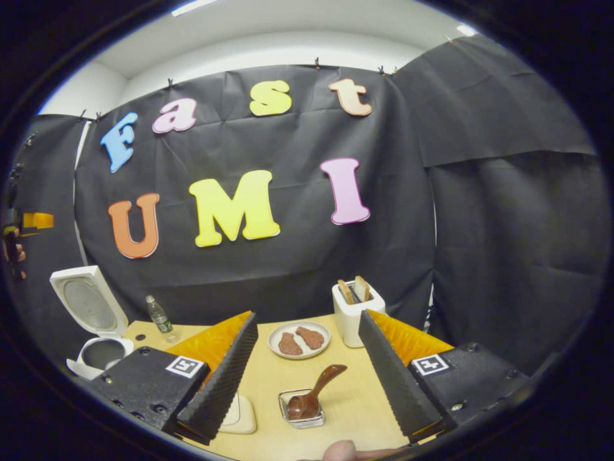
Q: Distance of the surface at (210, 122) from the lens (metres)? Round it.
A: ~0.79 metres
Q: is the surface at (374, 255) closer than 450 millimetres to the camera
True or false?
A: False
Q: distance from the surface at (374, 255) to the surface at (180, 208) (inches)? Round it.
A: ~35 inches
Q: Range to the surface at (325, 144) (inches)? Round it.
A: ~34 inches
